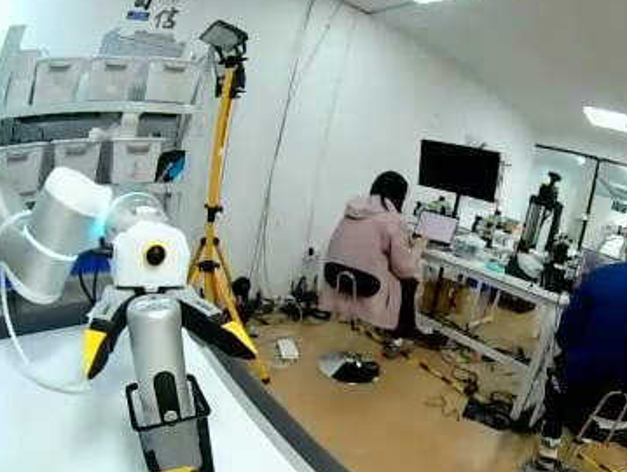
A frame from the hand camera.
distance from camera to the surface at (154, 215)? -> about 422mm
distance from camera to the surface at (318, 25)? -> about 2769mm
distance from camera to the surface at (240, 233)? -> about 2769mm
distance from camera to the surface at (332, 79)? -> about 2962mm
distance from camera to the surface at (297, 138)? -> about 2900mm
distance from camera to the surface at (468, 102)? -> about 4010mm
